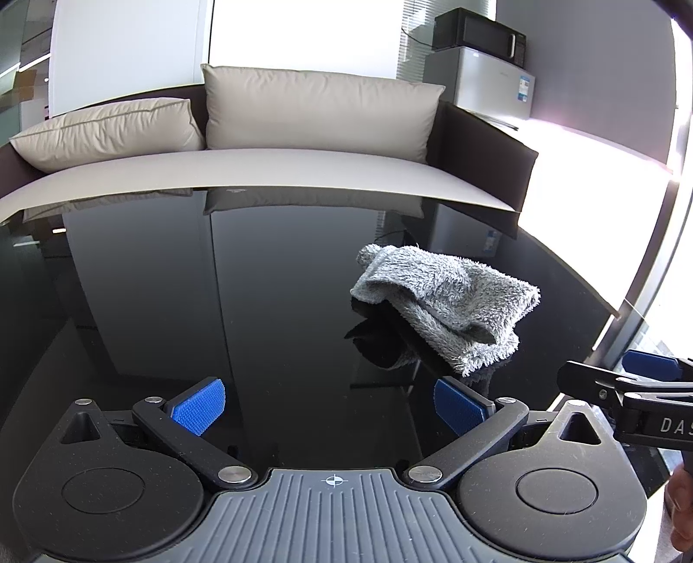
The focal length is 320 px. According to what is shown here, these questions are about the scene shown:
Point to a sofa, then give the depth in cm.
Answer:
(302,173), 79.3 cm

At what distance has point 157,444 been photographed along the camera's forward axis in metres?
0.075

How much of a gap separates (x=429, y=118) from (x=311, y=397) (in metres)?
1.314

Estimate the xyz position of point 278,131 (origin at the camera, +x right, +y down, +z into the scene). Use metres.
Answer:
(-0.205, -0.657, 1.093)

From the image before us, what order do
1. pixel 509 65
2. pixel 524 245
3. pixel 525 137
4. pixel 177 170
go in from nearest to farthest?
pixel 524 245 < pixel 177 170 < pixel 509 65 < pixel 525 137

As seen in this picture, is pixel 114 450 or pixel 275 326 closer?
pixel 114 450

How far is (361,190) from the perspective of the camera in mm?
555

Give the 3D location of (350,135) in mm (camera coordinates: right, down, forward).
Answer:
(69, -645, 1122)

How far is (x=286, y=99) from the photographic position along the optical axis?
40.49 inches

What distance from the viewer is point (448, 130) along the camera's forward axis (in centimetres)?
117.6

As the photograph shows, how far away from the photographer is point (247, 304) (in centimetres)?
26.2

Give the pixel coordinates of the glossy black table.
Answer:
(173, 303)

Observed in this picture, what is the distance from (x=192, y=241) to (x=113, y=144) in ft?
3.472

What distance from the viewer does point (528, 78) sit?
110.7cm

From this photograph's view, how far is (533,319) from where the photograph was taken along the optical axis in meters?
0.276

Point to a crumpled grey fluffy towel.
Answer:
(450,303)

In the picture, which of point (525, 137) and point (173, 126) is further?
point (525, 137)

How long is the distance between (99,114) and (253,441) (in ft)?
4.632

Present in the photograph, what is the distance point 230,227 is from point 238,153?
28.76 inches

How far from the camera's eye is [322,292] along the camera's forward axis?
28.5cm

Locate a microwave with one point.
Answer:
[481,30]
